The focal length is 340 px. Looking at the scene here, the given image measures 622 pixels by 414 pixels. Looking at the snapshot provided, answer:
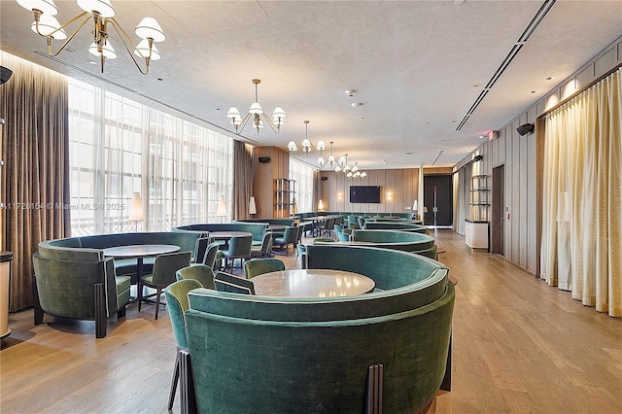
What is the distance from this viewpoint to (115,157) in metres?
5.93

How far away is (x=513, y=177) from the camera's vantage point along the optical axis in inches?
297

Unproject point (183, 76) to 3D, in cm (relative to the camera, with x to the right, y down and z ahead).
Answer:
(-186, -190, 491)

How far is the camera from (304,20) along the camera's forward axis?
3385 millimetres

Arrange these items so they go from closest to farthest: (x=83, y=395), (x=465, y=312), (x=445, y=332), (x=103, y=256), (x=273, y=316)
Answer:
(x=273, y=316) < (x=445, y=332) < (x=83, y=395) < (x=103, y=256) < (x=465, y=312)

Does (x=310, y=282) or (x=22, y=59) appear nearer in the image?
(x=310, y=282)

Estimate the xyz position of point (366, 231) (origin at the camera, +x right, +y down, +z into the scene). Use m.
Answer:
(0.88, 0.39, 5.29)

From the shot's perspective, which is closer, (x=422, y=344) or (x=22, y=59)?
(x=422, y=344)

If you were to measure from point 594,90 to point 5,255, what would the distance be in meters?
7.09

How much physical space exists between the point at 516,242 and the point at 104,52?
8030mm

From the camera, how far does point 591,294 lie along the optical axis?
4.48 m

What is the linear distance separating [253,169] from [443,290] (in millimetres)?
9362

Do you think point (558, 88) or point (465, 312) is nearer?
point (465, 312)

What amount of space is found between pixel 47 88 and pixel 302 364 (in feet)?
17.7

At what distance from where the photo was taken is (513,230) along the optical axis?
299 inches

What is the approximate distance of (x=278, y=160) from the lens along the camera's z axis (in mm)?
11148

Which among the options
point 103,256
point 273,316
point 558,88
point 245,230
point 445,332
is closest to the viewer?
point 273,316

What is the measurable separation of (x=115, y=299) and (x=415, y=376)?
3.42m

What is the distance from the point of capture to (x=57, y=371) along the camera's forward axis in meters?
2.76

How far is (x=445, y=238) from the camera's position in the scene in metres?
13.4

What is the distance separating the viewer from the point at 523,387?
258 cm

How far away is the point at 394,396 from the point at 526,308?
3.79 metres

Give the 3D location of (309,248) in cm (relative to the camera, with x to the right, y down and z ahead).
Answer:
(-2, 49, 402)
